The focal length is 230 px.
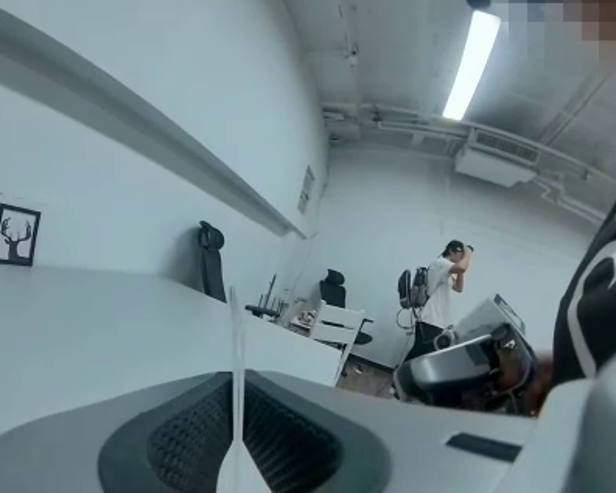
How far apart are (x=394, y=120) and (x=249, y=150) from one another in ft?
7.425

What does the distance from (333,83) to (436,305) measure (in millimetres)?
2453

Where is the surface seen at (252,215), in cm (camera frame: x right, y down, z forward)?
(-45.4, -26.8, 193.9)

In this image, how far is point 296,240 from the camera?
309.3cm

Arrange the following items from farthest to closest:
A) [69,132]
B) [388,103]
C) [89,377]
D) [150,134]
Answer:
[388,103] → [150,134] → [69,132] → [89,377]

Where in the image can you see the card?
[235, 336]

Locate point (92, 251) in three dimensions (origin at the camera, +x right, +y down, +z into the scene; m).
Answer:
(-0.842, 0.004, 0.677)

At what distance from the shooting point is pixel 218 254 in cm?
151.3

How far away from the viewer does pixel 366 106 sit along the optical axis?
8.551ft

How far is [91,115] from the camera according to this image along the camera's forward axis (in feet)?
1.846

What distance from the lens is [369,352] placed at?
9.681 feet

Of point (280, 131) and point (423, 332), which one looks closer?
point (280, 131)

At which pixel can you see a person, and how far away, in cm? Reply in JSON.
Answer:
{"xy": [448, 283], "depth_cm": 217.8}

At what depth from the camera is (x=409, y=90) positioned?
2399mm

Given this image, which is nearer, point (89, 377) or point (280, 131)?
point (89, 377)

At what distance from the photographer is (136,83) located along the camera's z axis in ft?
1.968

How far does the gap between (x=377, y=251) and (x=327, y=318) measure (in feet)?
6.559

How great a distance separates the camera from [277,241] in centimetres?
258.5

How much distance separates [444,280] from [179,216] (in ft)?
7.514
